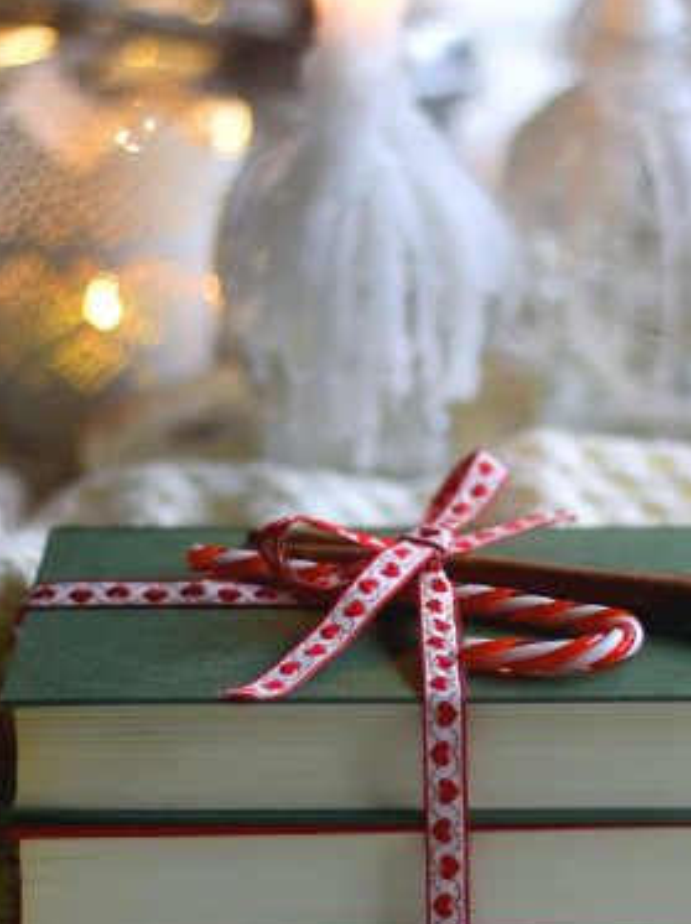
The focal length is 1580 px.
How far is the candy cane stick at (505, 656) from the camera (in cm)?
55.2
